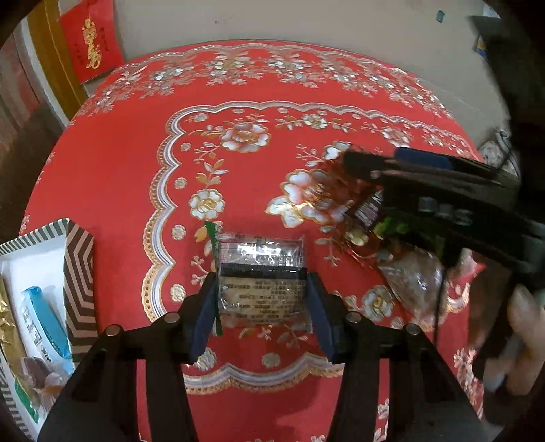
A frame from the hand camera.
Input: Could you tell me how far apart the red floral tablecloth seen at x=112, y=177 and the spot at pixel x=212, y=66 really are? Use centimeters. Round it.
Output: 24
Input: For this photo, is the spot at pixel x=354, y=199 or the spot at pixel x=233, y=72 closer to the camera?
Output: spot at pixel x=354, y=199
Input: does the red floral tablecloth seen at x=112, y=177 exceed 11 cm in distance from the camera
Answer yes or no.
Output: Yes.
